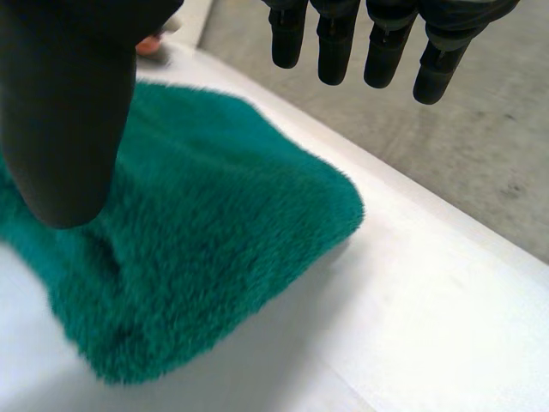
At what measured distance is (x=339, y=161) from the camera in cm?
56.2
